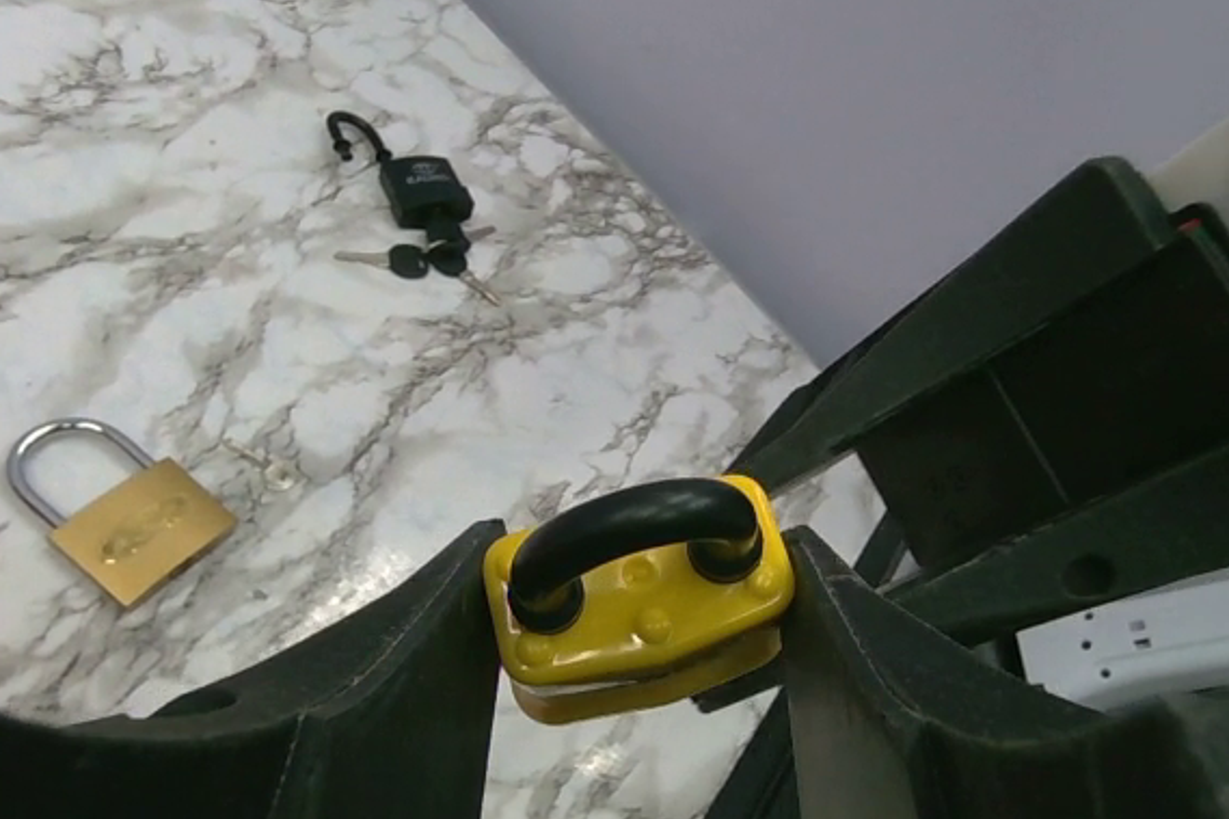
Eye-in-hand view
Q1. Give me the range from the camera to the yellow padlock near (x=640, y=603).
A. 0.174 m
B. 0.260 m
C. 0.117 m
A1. C

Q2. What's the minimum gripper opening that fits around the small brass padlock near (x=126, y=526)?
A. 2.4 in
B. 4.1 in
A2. A

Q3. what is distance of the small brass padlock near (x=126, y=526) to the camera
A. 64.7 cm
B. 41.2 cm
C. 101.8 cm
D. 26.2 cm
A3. B

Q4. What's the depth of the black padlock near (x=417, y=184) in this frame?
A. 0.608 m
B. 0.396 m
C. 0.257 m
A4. A

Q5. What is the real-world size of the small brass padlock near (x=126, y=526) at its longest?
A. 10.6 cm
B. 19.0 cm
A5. A

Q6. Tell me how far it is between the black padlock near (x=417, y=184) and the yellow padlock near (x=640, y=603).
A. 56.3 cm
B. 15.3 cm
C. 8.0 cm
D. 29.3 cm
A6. A

